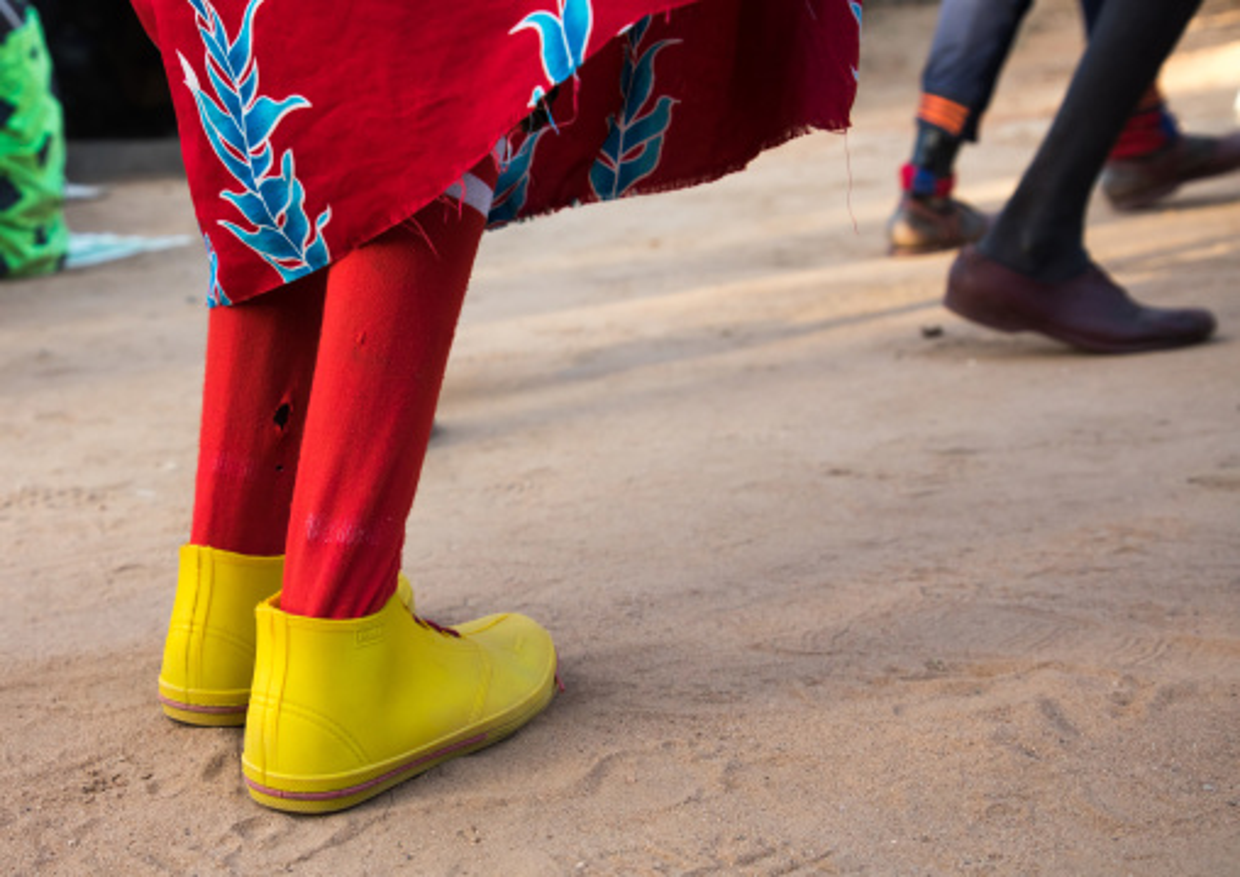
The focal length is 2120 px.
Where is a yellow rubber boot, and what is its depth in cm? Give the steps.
Position in the image: (382, 699)
Endpoints: (247, 736), (555, 653)
Apparent span = sqrt((555 - 247)^2 + (736 - 653)^2) = 319 px
True span ≈ 20.7 cm
Distance from the camera = focal length * true span / apparent span = 2120 * 20.7 / 319 = 137.6 cm
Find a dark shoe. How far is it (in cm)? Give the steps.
Position in the image: (1067, 309)
Endpoints: (948, 284), (1209, 335)
Apparent span = sqrt((1209 - 948)^2 + (335 - 284)^2) = 266 px
True span ≈ 30.0 cm
Distance from the camera = focal length * true span / apparent span = 2120 * 30.0 / 266 = 239.1 cm
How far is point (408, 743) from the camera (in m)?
1.393
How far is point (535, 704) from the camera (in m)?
1.471
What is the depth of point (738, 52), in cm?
148.4
